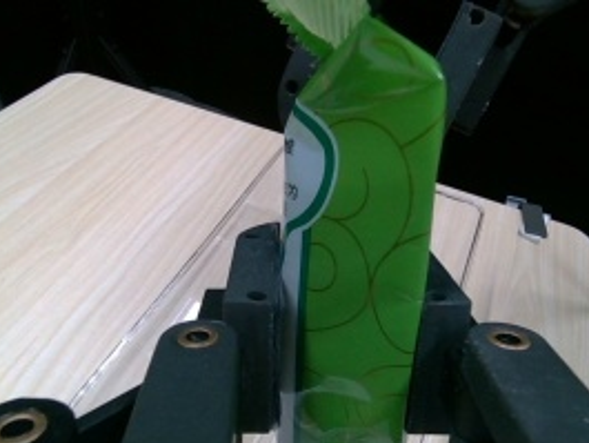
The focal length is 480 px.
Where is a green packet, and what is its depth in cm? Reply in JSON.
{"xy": [363, 134], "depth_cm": 7.0}
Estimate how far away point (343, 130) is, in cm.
7.0
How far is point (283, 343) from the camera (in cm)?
8.6
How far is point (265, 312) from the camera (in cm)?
8.1
